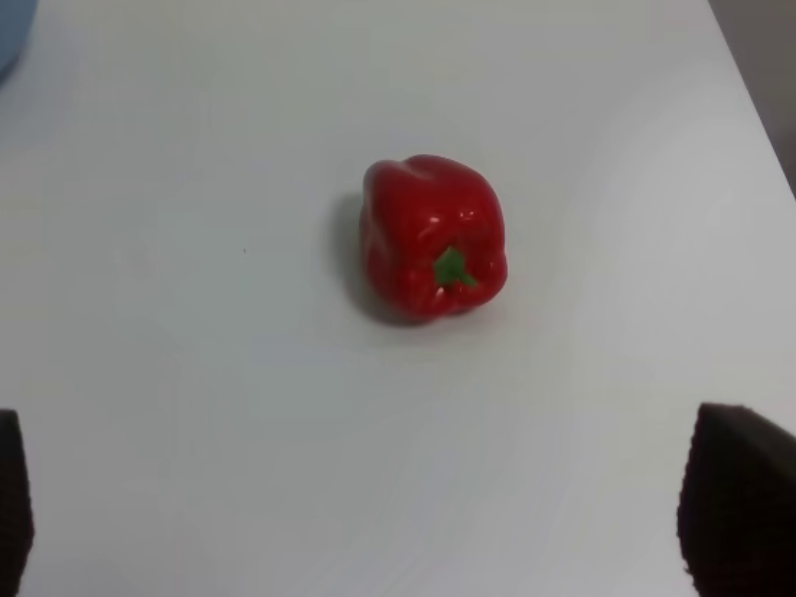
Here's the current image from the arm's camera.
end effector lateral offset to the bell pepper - Right by 4 cm.
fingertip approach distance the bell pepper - 29 cm.
